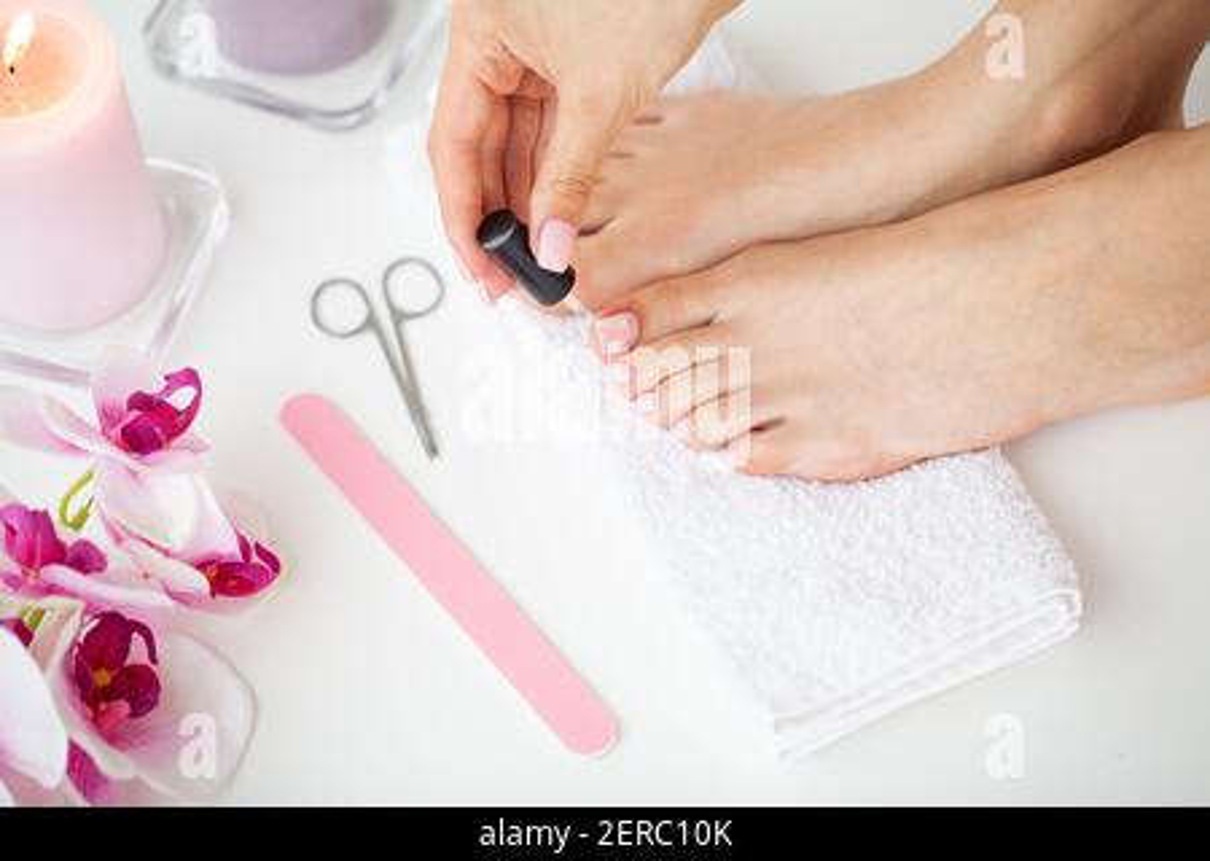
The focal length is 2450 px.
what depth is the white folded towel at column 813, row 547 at 88.4 cm
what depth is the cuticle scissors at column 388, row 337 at 93.3 cm
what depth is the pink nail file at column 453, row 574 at 88.7 cm
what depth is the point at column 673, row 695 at 87.4 cm
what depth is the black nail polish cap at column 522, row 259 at 87.3 cm
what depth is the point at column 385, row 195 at 96.6 cm
